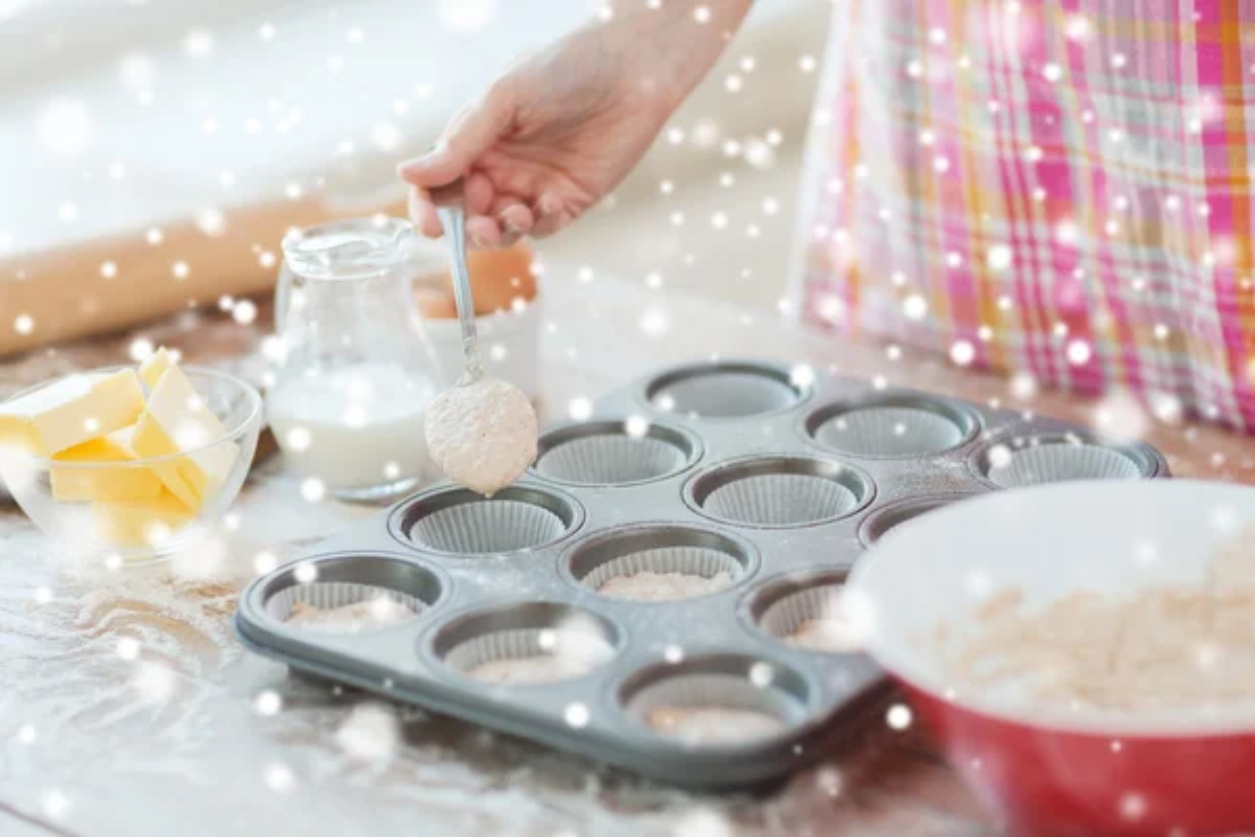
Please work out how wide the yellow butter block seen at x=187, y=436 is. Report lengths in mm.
About 37 millimeters.
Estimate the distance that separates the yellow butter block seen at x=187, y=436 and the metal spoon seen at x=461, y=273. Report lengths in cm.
Looks like 13.5 centimeters.
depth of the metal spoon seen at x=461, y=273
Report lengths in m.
Around 1.098 meters.
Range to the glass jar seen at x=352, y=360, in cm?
It's roughly 117.8 centimeters from the lens.
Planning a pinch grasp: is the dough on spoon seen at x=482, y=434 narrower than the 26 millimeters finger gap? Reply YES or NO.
NO.
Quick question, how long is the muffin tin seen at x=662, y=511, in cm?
Roughly 36.7 centimeters at its longest.
